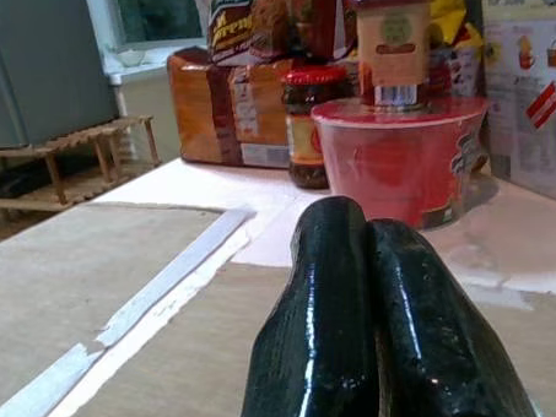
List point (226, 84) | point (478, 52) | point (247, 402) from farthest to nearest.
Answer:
point (226, 84), point (478, 52), point (247, 402)

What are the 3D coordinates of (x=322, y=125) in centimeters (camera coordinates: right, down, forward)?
(3.3, -6.2, 36.9)

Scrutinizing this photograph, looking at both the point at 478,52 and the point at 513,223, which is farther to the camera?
the point at 478,52

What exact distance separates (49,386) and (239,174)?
33.5 centimetres

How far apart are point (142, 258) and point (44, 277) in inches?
2.56

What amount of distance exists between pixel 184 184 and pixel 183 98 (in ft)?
0.36

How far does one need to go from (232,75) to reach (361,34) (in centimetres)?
20.0

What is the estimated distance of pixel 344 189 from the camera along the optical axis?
14.78 inches

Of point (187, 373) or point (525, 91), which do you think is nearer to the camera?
point (187, 373)

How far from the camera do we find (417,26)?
0.34 meters

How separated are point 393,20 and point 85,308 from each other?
0.28 meters

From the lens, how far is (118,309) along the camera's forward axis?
304mm

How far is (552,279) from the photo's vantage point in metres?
0.28

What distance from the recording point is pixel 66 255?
0.39 meters

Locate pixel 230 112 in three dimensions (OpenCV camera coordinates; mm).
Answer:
(-51, -105, 546)

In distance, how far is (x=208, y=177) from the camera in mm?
551

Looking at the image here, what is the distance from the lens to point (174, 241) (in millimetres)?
391

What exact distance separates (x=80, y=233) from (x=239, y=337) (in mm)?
225

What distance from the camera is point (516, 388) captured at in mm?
61

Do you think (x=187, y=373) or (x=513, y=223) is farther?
(x=513, y=223)

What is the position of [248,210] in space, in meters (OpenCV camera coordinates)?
(-0.025, 0.002, 0.440)

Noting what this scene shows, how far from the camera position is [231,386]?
22.7 centimetres

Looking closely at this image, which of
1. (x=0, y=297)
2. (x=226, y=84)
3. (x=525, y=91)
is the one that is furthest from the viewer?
(x=226, y=84)
